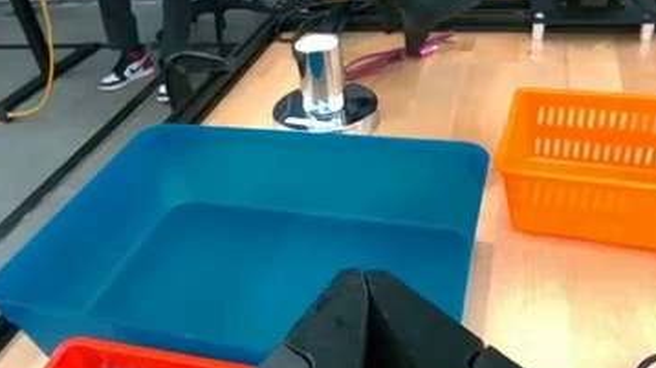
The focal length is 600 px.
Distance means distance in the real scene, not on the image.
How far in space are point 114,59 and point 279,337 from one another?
2.922 m

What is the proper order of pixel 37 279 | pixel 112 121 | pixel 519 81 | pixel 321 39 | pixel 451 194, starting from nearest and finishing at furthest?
pixel 37 279
pixel 451 194
pixel 321 39
pixel 519 81
pixel 112 121

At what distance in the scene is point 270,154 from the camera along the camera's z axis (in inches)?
16.77

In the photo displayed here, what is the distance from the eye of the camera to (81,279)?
1.242 ft

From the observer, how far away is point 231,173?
44.4cm

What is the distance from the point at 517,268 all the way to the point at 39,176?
6.881 feet

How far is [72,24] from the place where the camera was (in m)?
3.453

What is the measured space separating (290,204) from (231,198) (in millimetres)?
48

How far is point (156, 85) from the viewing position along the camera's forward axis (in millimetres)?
2630

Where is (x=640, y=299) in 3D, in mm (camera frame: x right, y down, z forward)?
(181, 67, 347)

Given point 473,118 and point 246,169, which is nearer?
point 246,169

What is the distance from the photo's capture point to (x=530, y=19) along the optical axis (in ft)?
2.201

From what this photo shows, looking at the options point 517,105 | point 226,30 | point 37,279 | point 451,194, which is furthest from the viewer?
point 226,30

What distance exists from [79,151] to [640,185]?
2.162 meters

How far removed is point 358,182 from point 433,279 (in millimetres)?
86

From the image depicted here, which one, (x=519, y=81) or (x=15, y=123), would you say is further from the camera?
(x=15, y=123)

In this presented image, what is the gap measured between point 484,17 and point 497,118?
8.19 inches

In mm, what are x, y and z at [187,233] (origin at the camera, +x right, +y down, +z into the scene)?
(-104, 37, 437)

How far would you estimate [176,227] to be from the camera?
444 millimetres

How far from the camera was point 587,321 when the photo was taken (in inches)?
13.33

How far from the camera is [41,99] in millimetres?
2670

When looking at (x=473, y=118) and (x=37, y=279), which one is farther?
(x=473, y=118)

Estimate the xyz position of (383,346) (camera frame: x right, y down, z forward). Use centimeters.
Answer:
(0.8, 2.3, 8.4)
